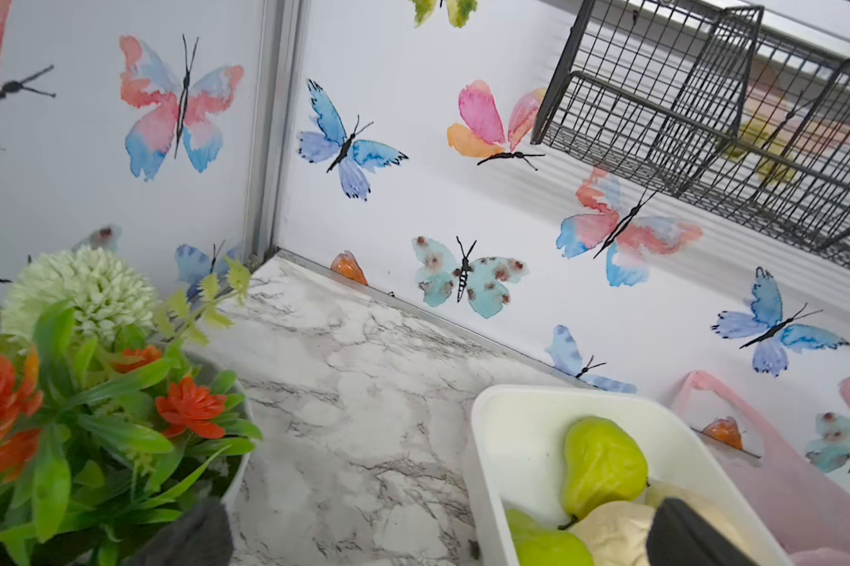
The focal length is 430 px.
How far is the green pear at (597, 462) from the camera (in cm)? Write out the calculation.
Real size: about 6.8 cm
Edges: (565, 475), (638, 446)
Size in pixels = sqrt((638 - 565)^2 + (475 - 446)^2) = 79 px
Distance from the camera = focal length * real size / size in pixels = 430 * 6.8 / 79 = 37.0 cm
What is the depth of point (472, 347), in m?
0.54
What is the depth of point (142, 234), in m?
0.42
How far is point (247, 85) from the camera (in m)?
0.48
